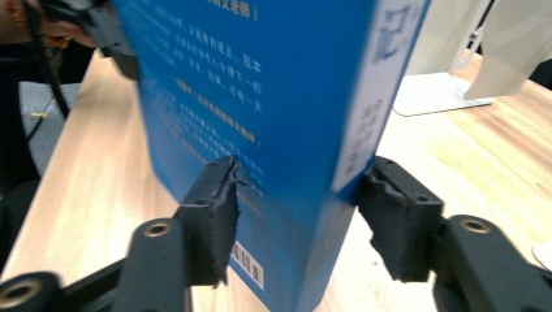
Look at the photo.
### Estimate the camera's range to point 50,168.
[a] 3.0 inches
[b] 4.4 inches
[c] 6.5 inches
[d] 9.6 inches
d

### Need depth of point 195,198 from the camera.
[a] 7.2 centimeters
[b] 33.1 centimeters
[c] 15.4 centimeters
a

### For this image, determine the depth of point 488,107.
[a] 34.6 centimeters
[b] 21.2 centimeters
a

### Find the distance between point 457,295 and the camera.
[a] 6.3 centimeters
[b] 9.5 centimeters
a

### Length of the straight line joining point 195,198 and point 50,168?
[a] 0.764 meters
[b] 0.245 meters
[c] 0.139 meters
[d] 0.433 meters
b

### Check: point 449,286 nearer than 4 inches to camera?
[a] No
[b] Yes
b

